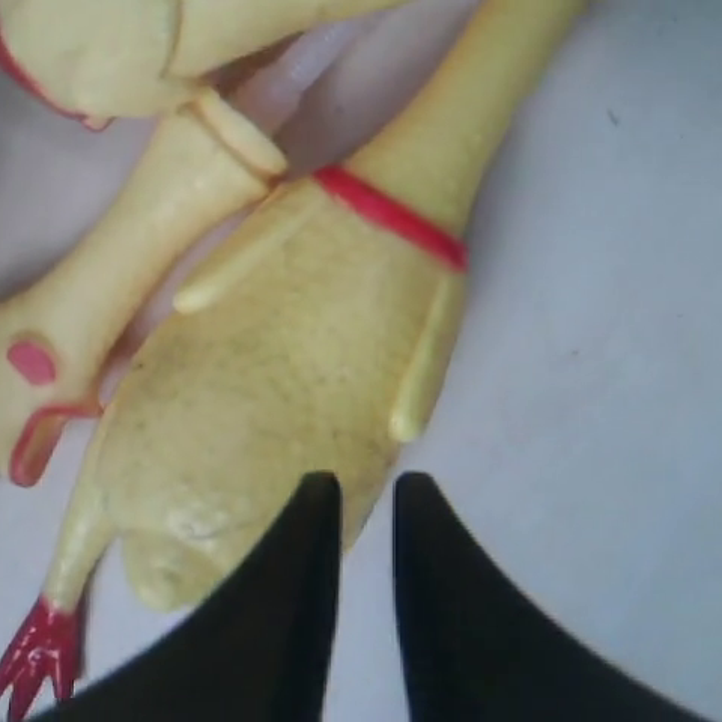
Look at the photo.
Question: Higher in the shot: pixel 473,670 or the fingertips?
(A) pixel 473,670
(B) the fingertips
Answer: B

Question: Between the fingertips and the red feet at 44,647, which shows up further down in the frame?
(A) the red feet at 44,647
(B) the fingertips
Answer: A

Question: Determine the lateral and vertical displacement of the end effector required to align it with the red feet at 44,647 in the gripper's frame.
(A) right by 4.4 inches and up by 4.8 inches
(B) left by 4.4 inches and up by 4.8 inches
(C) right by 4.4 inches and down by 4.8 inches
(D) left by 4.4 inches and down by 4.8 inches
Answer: D

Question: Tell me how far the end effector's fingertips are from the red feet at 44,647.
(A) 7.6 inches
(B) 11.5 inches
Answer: A

